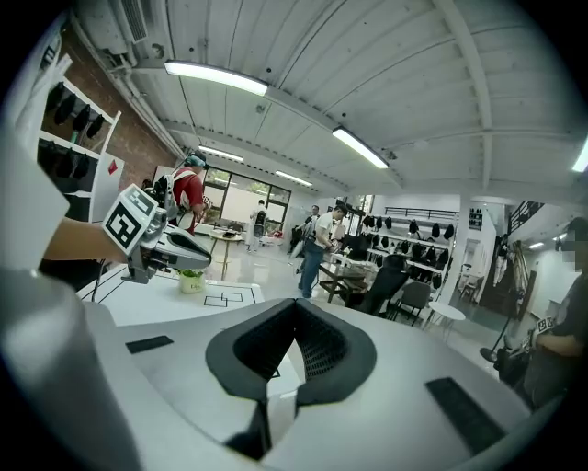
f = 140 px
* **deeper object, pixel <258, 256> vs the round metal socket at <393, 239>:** round metal socket not found
* **range to the table at <175, 301>:** 0.44 m
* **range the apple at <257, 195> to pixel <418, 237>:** not in this picture
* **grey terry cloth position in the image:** no grey terry cloth visible
